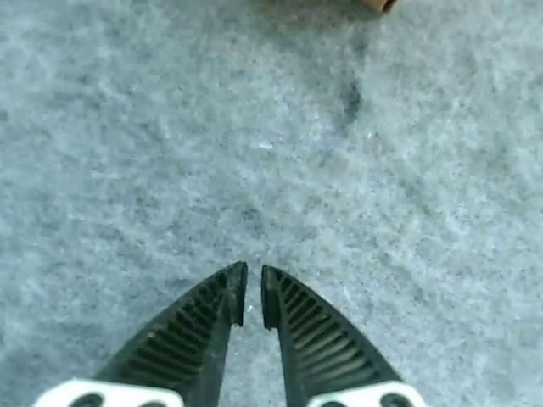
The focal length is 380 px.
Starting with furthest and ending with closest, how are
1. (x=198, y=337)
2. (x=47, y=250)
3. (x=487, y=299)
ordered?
(x=487, y=299) → (x=47, y=250) → (x=198, y=337)

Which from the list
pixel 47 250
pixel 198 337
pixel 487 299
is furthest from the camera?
pixel 487 299

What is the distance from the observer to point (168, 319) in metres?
0.095

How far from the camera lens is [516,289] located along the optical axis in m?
0.145

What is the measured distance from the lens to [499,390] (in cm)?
14.1

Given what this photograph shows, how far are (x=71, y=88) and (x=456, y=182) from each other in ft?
0.464

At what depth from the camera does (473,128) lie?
0.149 metres

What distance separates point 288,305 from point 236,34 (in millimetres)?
98

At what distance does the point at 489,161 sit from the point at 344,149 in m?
0.057

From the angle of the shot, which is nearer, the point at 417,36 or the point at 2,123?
the point at 2,123

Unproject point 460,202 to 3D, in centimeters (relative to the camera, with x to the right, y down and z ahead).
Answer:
(6.8, -0.1, 14.5)

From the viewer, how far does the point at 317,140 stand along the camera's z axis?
0.140 metres

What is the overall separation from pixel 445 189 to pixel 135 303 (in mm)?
118

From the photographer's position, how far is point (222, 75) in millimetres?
137

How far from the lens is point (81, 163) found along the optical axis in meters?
0.127

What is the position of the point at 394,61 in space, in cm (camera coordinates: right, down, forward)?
(4.3, -5.5, 14.7)

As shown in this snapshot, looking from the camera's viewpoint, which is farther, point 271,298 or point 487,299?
point 487,299

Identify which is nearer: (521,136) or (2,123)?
(2,123)

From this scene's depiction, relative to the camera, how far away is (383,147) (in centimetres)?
14.3

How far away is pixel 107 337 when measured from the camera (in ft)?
0.405

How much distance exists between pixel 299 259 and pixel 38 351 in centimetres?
8.8

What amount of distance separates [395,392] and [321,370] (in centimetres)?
1.5

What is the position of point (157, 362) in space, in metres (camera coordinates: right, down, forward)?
(-0.027, 0.034, 0.083)
